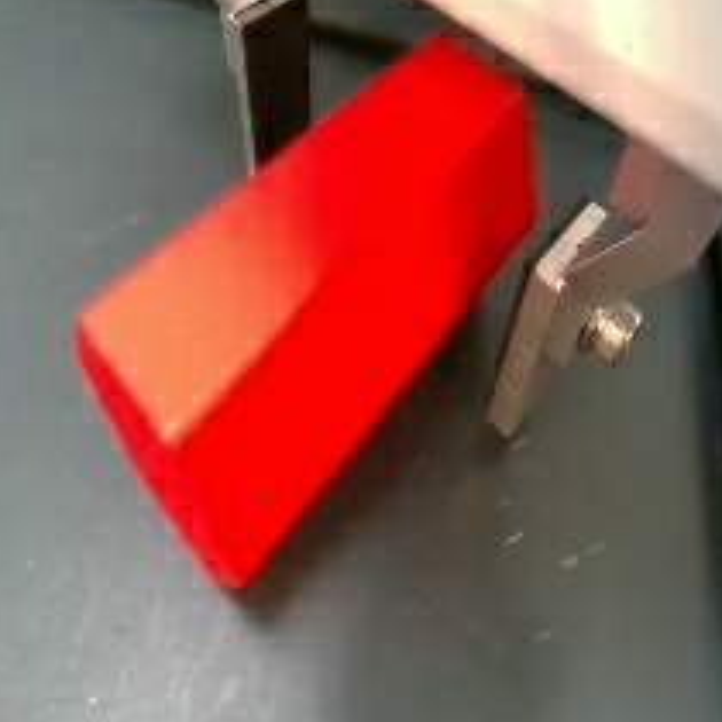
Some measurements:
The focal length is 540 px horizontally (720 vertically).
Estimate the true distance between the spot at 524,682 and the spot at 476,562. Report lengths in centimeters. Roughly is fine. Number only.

2

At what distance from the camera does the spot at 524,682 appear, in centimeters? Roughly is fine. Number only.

11

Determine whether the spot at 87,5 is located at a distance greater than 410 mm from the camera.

No

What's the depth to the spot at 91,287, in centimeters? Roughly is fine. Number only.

15

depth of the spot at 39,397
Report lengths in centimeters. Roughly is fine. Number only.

13

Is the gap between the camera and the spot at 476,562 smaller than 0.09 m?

No

